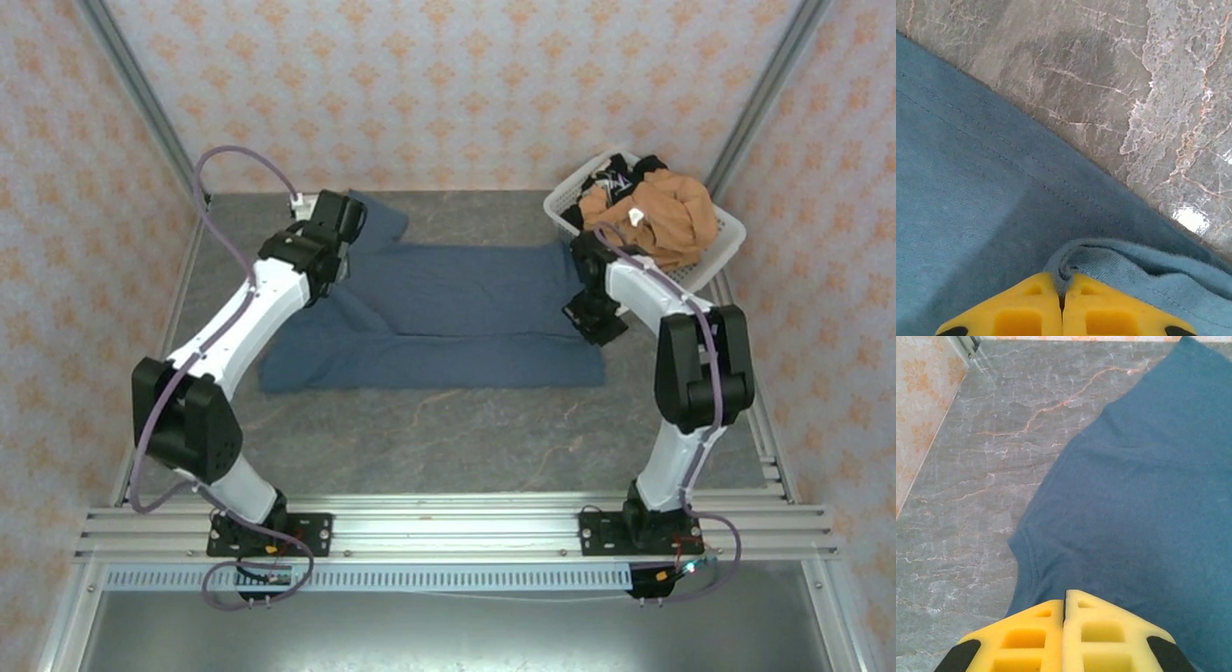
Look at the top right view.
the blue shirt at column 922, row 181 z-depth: 4.8in
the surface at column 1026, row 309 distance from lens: 2.8in
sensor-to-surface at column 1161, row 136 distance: 4.6in
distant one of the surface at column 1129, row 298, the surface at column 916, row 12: the surface at column 916, row 12
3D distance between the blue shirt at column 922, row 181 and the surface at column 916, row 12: 2.3in
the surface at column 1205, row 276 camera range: 4.9in
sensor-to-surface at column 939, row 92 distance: 4.4in
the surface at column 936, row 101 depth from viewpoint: 4.5in
